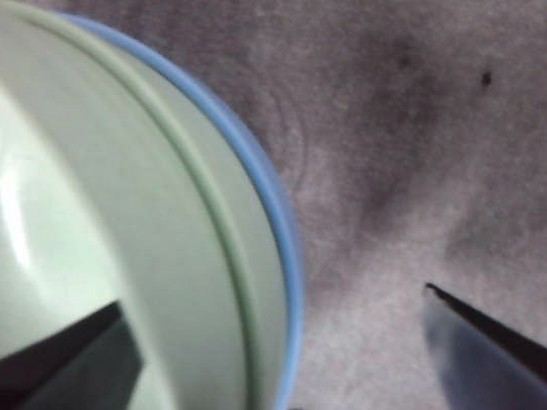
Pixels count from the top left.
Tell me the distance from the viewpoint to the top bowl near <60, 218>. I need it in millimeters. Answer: The depth is 162 millimeters.
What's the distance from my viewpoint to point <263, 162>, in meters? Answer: Roughly 0.144 meters.
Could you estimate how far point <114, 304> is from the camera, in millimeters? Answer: Around 114 millimeters.
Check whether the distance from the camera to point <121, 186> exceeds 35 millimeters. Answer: yep
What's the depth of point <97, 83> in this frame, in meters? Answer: I'd estimate 0.090 meters.
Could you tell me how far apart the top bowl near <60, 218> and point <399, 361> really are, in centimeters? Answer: It comes to 12.9 centimeters.
